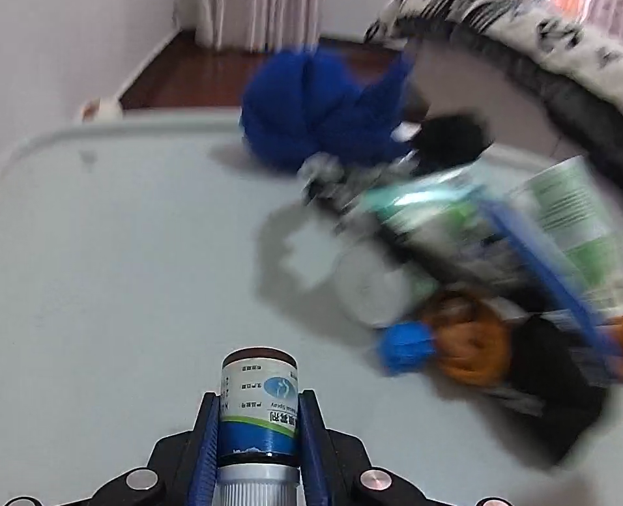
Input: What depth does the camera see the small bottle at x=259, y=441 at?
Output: Approximately 9.4 centimeters
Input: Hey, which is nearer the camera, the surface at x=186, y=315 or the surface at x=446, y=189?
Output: The surface at x=186, y=315
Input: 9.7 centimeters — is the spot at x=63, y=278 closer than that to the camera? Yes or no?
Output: No
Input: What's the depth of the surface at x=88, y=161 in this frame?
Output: Approximately 28.5 centimeters
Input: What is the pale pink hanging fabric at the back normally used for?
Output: It looks like a curtain, which is normally used to cover a window or doorway.
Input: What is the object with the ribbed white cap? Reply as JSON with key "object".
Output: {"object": "bottle"}
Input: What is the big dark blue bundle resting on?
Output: The blue bundle is resting on a white tabletop.
